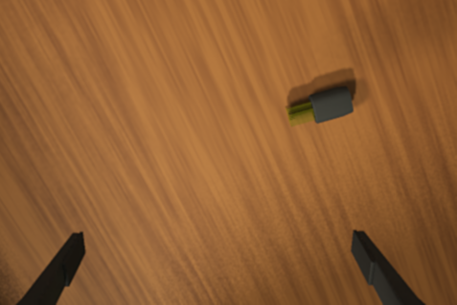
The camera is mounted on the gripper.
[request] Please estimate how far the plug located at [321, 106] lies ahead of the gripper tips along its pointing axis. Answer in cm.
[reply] 9.8
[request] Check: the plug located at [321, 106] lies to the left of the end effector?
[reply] no
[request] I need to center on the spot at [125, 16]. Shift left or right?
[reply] left
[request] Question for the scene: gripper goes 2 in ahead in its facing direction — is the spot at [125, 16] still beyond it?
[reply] yes
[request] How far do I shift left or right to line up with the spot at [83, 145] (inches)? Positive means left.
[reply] 3.4
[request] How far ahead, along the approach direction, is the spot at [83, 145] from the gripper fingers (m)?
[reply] 0.113
